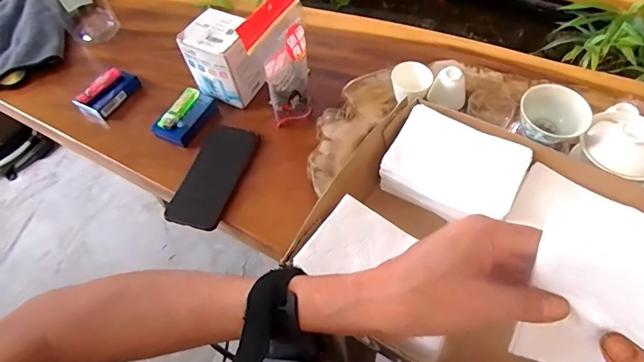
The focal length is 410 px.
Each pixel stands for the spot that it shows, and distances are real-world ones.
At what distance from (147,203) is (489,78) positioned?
119.0 centimetres

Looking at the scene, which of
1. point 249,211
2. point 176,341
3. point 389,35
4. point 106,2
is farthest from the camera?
point 106,2

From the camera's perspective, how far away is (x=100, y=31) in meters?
0.813

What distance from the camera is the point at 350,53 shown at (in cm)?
74.3

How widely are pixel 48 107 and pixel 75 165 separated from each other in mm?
945

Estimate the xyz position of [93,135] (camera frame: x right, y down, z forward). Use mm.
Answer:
(-373, -77, 704)

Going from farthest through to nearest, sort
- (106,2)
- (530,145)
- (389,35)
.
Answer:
(106,2) > (389,35) > (530,145)

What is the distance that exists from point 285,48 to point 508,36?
52.5cm

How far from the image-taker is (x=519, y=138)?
460 mm

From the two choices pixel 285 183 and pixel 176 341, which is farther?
pixel 285 183

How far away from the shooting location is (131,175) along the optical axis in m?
0.630

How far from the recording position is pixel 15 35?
0.808 meters

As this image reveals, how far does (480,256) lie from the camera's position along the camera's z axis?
10.38 inches

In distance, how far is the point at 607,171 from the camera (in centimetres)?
42.7

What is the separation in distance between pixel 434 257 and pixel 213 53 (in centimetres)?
45.7

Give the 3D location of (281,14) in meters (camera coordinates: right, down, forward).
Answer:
(-0.052, -0.219, 0.536)

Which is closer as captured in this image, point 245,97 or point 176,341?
point 176,341

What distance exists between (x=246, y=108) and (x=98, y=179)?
1.077 metres

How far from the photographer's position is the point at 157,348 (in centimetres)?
31.9

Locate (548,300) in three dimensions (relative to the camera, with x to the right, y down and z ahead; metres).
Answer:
(0.151, 0.079, 0.270)

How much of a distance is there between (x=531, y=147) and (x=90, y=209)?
1470mm

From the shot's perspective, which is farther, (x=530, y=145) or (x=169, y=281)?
(x=530, y=145)

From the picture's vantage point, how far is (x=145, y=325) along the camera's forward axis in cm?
31.2
